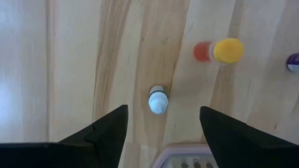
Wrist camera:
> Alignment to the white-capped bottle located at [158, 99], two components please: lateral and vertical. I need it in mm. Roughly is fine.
4 to the left, 0 up
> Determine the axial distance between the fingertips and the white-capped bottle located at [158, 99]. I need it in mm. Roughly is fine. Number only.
21
